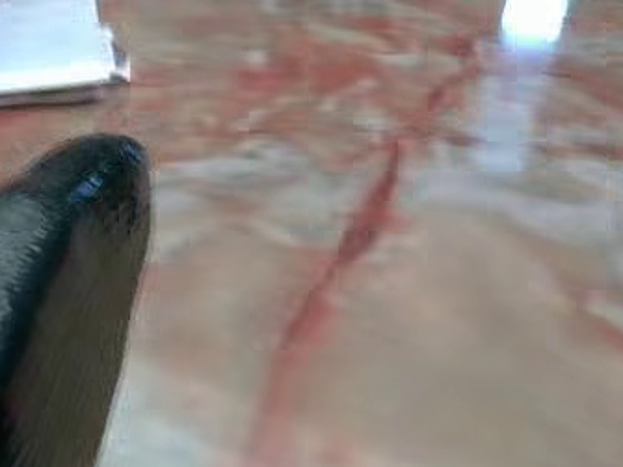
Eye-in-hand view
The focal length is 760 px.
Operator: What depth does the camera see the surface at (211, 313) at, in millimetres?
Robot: 294 millimetres
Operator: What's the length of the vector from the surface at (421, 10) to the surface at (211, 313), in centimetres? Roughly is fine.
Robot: 51 centimetres
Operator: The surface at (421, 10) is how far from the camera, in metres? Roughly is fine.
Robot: 0.71 metres
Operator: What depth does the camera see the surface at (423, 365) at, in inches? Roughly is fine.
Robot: 11 inches
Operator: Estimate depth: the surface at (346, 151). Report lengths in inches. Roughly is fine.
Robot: 17 inches
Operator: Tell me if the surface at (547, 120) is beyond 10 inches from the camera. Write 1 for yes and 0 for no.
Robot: 1
